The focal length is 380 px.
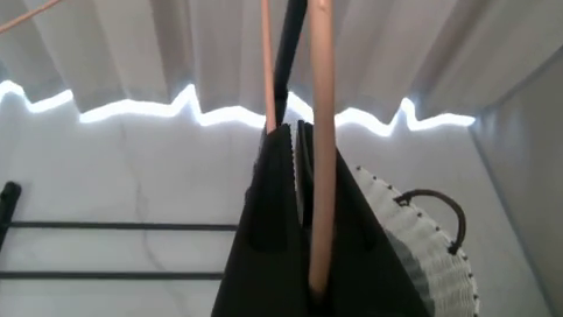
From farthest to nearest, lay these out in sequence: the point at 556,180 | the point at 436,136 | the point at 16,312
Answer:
the point at 436,136 → the point at 556,180 → the point at 16,312

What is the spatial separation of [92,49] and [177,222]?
0.565 meters

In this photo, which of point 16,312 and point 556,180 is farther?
point 556,180

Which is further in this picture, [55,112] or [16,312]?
[55,112]

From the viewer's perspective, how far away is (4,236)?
40.82 inches

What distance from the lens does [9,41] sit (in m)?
1.006

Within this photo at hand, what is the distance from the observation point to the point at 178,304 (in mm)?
1051

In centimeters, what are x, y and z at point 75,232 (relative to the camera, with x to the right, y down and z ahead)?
(-60.7, 21.9, 108.5)

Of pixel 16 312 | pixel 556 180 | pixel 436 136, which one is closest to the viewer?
pixel 16 312

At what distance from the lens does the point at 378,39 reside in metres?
1.072

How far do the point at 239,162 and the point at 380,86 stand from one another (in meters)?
0.527

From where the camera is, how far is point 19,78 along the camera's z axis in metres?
1.120

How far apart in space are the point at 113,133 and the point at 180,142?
0.732 ft

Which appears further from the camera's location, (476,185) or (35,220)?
(476,185)

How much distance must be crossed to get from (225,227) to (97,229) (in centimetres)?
38.1

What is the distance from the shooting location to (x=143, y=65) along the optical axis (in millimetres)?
1109

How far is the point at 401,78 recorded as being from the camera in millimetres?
1206

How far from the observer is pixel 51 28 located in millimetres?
958

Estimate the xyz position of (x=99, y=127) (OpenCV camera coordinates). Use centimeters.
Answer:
(-61.0, -10.3, 123.2)

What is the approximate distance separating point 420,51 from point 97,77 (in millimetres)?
980

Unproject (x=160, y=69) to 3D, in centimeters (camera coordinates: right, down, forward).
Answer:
(-36.9, -27.2, 112.4)

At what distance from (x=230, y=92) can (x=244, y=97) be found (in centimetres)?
5.0

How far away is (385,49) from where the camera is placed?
1.105m
